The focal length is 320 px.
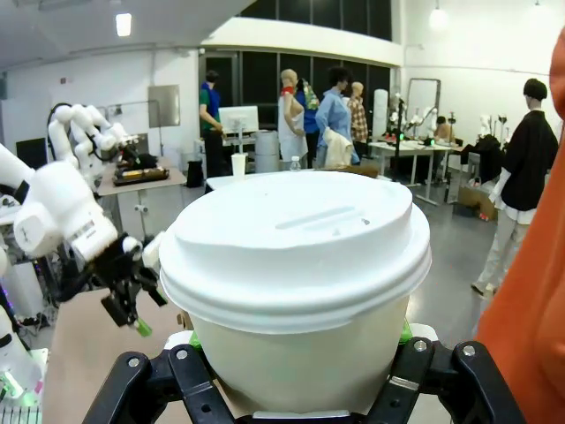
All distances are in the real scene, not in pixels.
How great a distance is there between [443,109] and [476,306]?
5.05m

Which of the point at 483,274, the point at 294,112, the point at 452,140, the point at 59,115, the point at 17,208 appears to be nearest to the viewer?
the point at 59,115

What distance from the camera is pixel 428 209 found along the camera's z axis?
4.22m

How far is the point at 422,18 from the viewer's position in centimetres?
561.3

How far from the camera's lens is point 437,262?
2.84 metres

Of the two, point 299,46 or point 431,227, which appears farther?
point 299,46

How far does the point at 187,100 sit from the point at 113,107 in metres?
1.41

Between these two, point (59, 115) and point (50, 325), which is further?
point (50, 325)

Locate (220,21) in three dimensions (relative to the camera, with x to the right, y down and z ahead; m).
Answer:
(-0.897, -2.830, 3.964)

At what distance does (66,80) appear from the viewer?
4.48 metres

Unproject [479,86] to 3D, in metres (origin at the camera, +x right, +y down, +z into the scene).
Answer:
(3.762, -2.534, 4.969)

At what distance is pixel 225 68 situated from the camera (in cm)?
559.1

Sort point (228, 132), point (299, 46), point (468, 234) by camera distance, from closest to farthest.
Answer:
point (468, 234)
point (228, 132)
point (299, 46)

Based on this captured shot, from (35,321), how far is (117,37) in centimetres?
429.5

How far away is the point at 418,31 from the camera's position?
19.209 ft

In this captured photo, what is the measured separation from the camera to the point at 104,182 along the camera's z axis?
81.98 inches

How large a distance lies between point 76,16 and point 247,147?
338.2 cm

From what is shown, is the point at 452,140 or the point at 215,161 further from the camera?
the point at 452,140

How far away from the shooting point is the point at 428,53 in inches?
228.13

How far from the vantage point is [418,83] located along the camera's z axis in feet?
20.30

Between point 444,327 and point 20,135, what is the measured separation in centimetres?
677.2

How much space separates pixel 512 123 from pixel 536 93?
3847mm

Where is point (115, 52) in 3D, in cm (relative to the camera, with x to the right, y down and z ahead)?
(-303.2, -300.8, 472.3)
